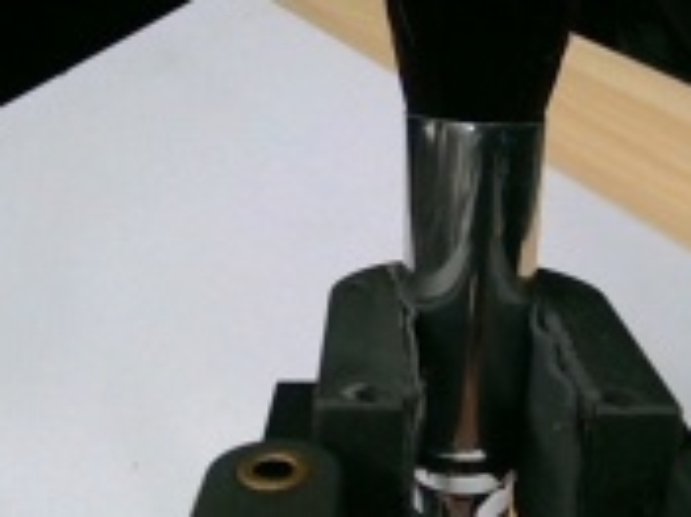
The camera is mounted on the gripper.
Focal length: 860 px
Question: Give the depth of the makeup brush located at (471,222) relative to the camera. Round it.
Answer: 3 inches

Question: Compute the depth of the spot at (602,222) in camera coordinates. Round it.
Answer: 13 inches

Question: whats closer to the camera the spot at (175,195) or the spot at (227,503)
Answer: the spot at (227,503)

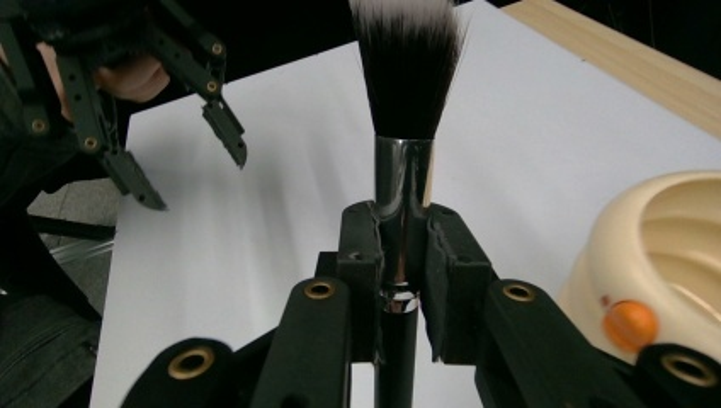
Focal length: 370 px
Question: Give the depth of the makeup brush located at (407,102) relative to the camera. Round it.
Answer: 3 inches

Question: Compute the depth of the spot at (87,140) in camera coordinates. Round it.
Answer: 8 inches

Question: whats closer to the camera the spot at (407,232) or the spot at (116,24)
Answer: the spot at (407,232)

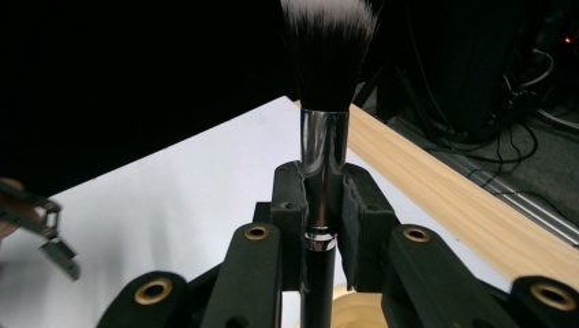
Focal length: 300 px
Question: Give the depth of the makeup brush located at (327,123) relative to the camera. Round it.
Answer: 3 inches

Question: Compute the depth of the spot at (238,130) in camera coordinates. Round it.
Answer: 21 inches

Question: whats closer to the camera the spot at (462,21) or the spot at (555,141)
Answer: the spot at (462,21)

